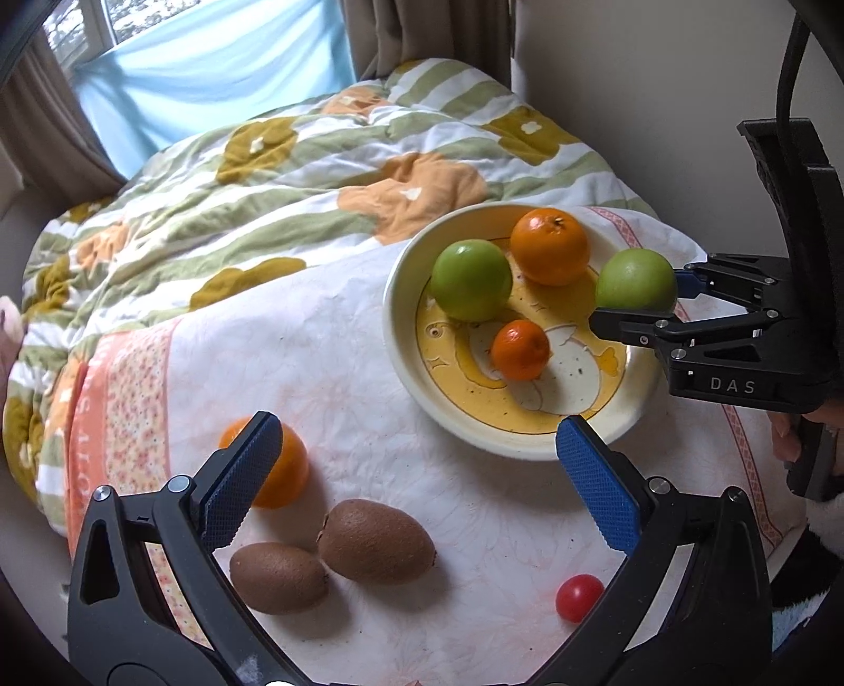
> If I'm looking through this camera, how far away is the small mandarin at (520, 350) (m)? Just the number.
0.180
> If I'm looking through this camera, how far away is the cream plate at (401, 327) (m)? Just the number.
0.206
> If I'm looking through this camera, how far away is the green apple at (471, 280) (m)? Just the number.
0.193
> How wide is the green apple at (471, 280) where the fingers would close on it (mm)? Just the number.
52
